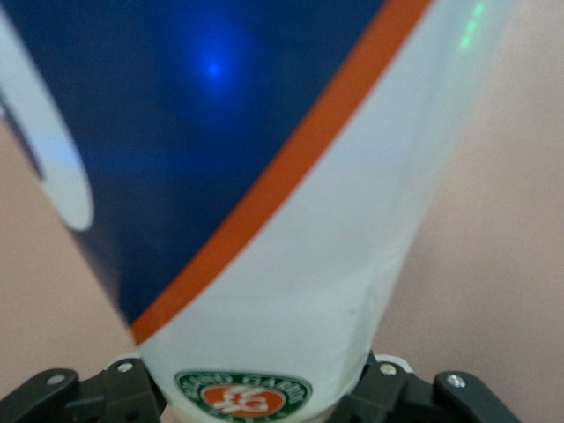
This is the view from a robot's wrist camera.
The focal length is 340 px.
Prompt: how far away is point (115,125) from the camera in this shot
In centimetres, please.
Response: About 7.3 centimetres

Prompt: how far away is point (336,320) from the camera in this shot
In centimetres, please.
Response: About 8.9 centimetres

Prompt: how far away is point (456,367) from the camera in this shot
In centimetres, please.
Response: About 18.9 centimetres

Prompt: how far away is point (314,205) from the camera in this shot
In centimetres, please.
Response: About 7.7 centimetres

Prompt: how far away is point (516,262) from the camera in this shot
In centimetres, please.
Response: About 24.2 centimetres

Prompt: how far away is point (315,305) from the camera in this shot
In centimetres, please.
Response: About 8.5 centimetres

